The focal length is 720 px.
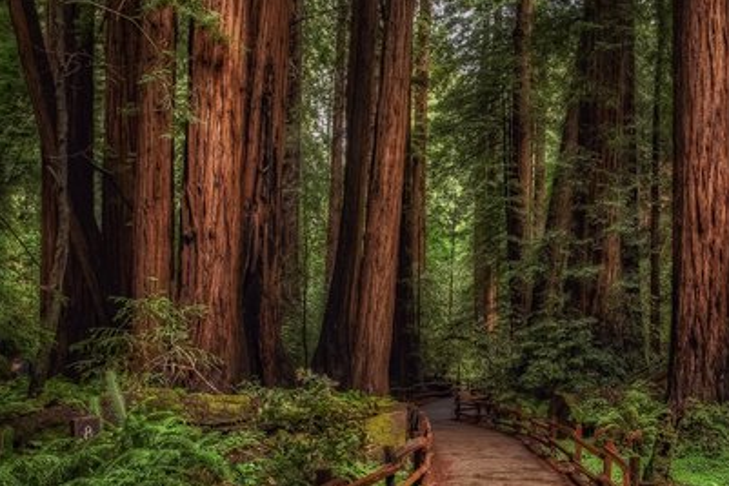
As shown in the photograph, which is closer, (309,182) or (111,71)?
(111,71)

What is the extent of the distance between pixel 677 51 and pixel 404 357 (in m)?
14.6

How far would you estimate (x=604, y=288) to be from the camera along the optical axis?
17857 millimetres

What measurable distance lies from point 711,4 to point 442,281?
26513 millimetres

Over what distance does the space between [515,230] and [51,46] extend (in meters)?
14.0

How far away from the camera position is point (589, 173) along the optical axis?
18029 mm

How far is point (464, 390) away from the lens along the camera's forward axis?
2917 centimetres

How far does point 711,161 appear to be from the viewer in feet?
40.3

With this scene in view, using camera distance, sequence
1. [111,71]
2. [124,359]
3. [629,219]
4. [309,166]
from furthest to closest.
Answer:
[309,166] > [629,219] > [111,71] > [124,359]

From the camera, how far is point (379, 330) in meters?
14.1

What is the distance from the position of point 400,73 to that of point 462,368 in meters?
22.6

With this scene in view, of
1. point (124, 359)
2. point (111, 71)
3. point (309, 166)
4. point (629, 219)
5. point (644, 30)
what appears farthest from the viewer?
point (309, 166)

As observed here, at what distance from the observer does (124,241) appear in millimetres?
12225

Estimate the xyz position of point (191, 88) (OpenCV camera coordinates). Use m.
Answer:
(-2.47, -2.20, 10.23)

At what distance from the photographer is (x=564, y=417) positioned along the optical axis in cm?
1558

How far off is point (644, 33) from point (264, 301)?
14.7 metres

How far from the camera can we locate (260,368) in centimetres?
1185

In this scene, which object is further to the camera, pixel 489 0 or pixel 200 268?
pixel 489 0

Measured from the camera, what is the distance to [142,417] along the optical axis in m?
6.25

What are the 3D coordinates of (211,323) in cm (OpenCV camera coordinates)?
(-216, 113, 1002)

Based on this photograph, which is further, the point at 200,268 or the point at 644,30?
the point at 644,30

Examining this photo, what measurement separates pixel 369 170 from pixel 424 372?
15760 millimetres

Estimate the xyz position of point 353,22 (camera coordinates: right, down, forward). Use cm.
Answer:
(-26, -499, 1649)
